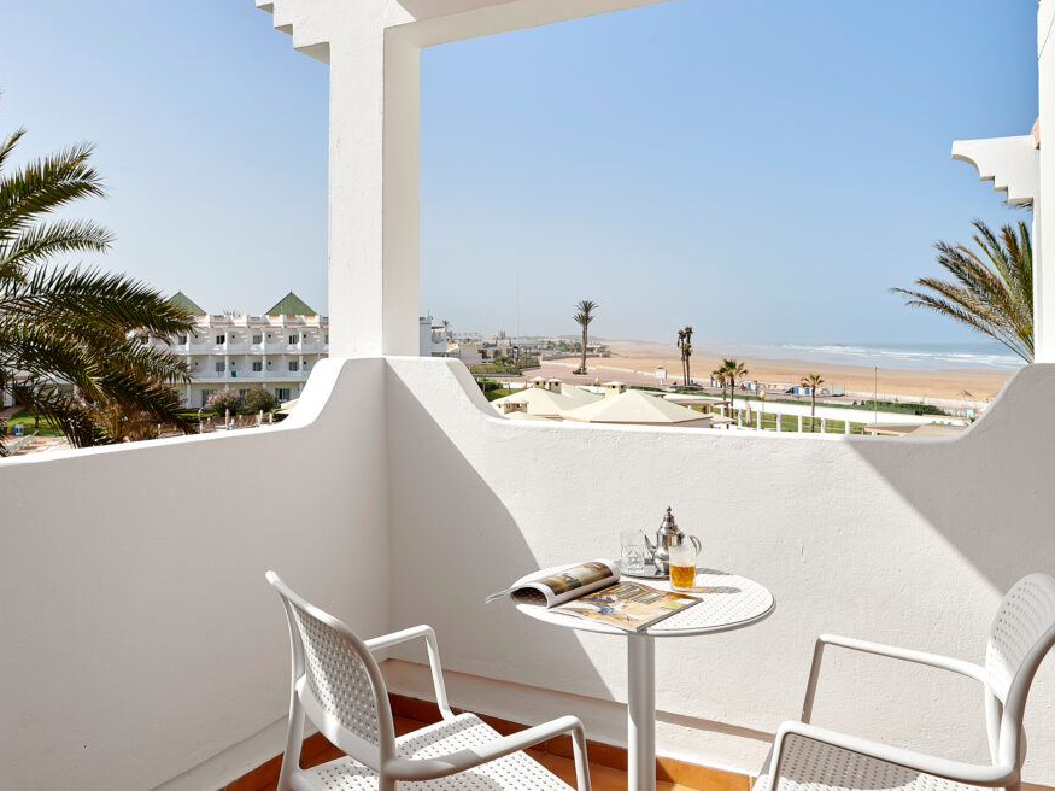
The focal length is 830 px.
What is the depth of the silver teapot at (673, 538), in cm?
207.2
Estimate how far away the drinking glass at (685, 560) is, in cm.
192.2
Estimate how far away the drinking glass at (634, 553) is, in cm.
208.8
